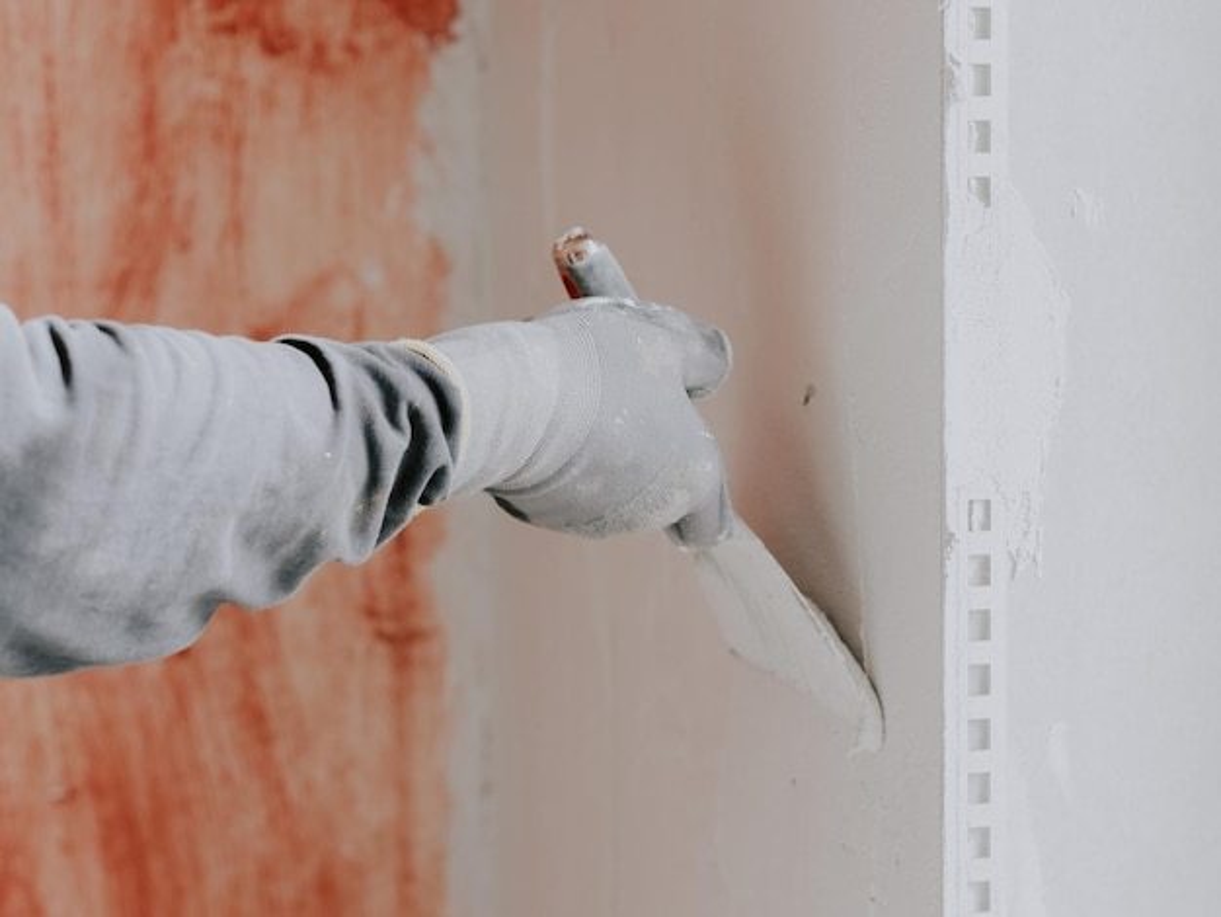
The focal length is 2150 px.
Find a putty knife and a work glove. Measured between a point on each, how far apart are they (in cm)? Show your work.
Putty knife: at (748, 564), depth ≈ 79.0 cm
Work glove: at (591, 420), depth ≈ 72.8 cm
Offset across the image ≈ 7.7 cm
Depth offset = 79.0 - 72.8 = 6.2 cm
Distance = √(offset across the image² + depth offset²) = √(7.7² + 6.2²) = 9.9 cm
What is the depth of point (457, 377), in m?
0.68
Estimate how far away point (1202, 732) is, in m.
0.72
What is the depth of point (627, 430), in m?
0.73
